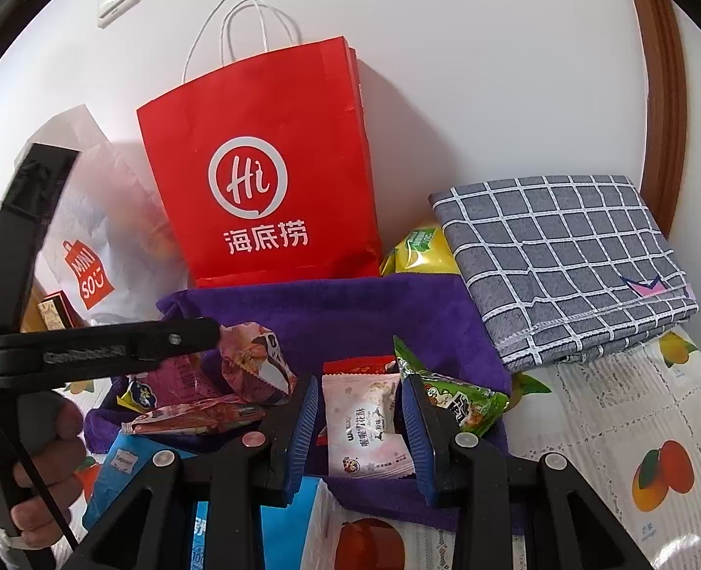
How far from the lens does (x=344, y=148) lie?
0.812 feet

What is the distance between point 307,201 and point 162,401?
0.214 m

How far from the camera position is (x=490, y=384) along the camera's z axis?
17.5cm

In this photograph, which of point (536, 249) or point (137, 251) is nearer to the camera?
point (536, 249)

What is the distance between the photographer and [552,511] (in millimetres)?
42

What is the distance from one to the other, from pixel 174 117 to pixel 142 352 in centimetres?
24.8

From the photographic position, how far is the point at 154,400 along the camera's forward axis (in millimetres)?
186

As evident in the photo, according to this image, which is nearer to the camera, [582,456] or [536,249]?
[582,456]

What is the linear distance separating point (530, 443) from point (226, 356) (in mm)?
237

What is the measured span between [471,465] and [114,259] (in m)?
0.393

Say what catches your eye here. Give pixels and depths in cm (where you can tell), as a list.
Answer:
- white nougat packet [371, 425]: 16.3 cm
- green snack packet [458, 398]: 15.5 cm
- red Haidilao paper bag [266, 191]: 27.1 cm
- folded grey checked cloth [566, 260]: 26.4 cm
- white Miniso bag [88, 236]
- purple towel [379, 310]: 30.4 cm

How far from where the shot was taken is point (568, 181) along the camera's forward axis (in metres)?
0.305

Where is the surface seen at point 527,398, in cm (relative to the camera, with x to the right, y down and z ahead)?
(13.6, 8.5, 19.2)

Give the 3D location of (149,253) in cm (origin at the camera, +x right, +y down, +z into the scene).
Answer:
(-24.9, -4.2, 31.5)

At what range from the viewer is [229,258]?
1.052 feet

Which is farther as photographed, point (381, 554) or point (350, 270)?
point (350, 270)

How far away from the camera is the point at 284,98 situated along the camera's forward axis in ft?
0.731

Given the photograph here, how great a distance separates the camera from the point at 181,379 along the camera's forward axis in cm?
20.6
